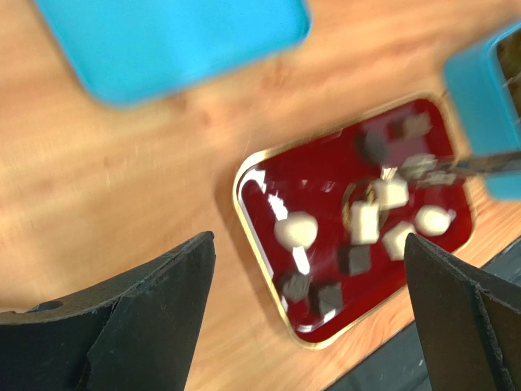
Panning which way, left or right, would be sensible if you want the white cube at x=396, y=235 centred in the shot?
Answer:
Right.
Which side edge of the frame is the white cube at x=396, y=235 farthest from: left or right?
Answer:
Left.
